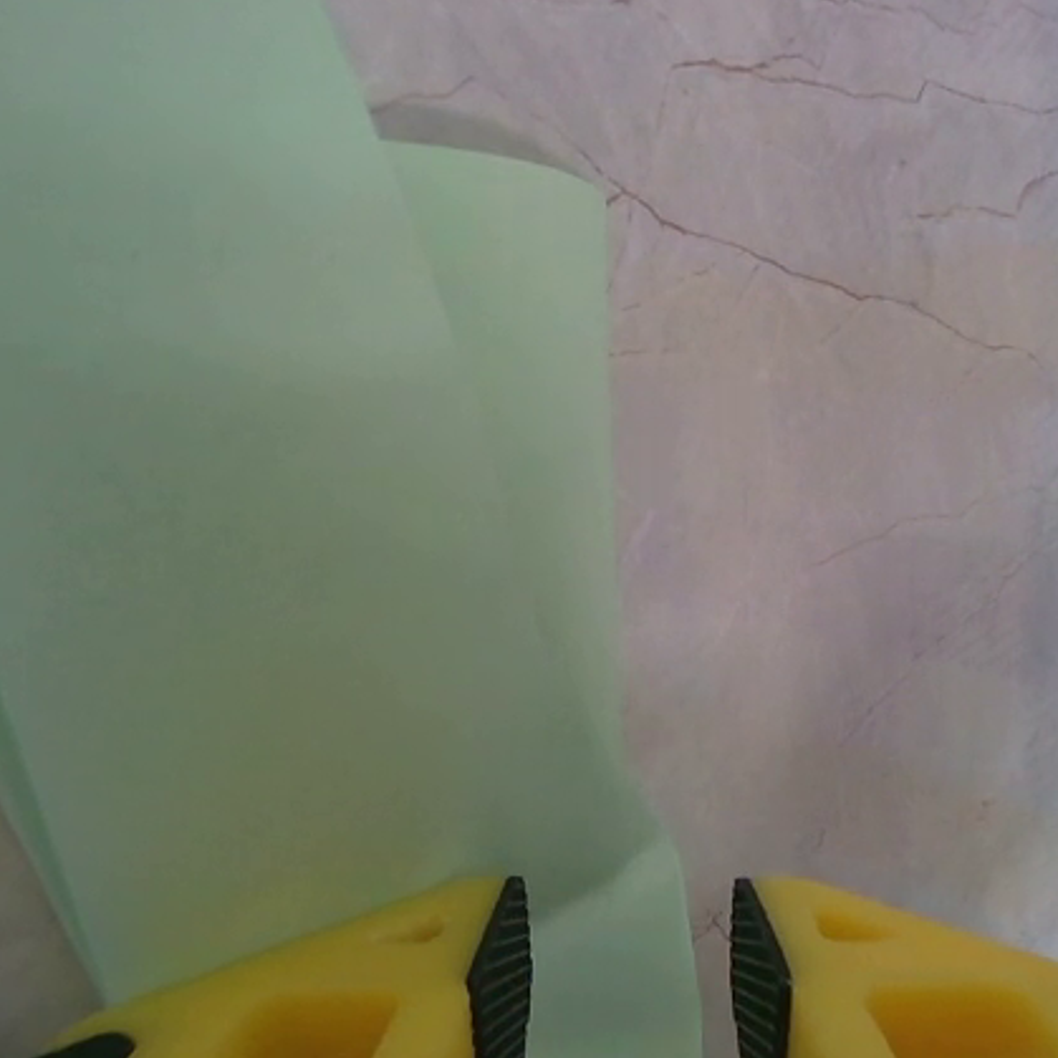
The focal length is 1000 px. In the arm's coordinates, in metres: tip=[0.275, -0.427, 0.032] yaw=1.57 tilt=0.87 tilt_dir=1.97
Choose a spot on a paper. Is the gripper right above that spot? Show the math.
Paper: at (205, 448)
Where the gripper would land: (540, 885)
Gap right in the image ≈ -0.032 m
Gap up in the image ≈ 0.046 m
Image right, in the arm's axes = (cos(yaw), sin(yaw)) = (cos(1.57), sin(1.57)) = (0.001, 1.000)
Image up, in the arm's axes = (-sin(yaw), cos(yaw)) = (-1.000, 0.001)
Move = gap right * image right + gap up * image up = -0.032 * (0.001, 1.000) + 0.046 * (-1.000, 0.001) = (-0.046, -0.032) m
Target = tip + move = (0.275, -0.427) + (-0.046, -0.032) = (0.229, -0.459) m
Length of the move = sqrt((-0.046)^2 + (-0.032)^2) = 0.056 m
Lined up (within 0.02 m)? 0.056 >= 0.02, so no
